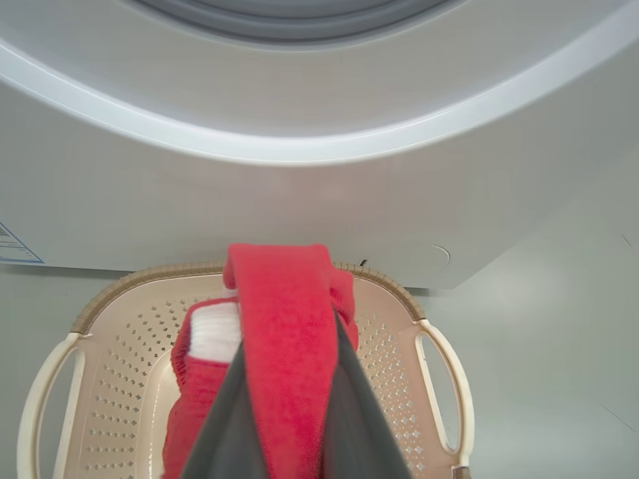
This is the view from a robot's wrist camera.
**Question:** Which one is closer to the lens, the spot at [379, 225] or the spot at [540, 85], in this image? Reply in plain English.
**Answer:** Measured from the camera, the closer of the spot at [379, 225] and the spot at [540, 85] is the spot at [540, 85].

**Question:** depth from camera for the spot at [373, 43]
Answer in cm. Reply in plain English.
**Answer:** The photo places the spot at [373, 43] at a depth of 17.9 cm.

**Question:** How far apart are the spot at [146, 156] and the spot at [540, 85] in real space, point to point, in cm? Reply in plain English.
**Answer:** The direct distance between the spot at [146, 156] and the spot at [540, 85] works out to 24.9 cm.

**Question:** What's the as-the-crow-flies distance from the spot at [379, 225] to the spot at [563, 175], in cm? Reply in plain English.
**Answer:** The direct distance between the spot at [379, 225] and the spot at [563, 175] works out to 15.3 cm.

